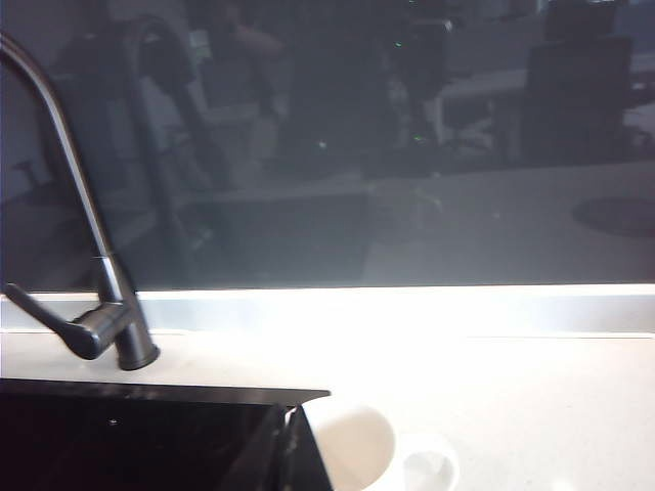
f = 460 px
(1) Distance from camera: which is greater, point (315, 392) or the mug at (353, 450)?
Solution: Point (315, 392)
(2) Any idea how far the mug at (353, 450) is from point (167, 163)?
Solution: Approx. 0.377 m
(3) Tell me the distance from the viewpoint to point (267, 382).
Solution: Approx. 0.501 m
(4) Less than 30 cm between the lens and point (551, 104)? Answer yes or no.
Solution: No
